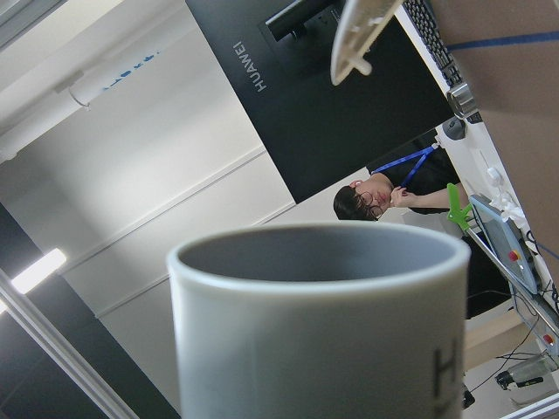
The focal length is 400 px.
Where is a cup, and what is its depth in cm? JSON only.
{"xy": [320, 320], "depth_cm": 8.6}
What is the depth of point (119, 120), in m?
2.598
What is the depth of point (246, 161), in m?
2.661
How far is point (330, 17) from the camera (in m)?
0.736
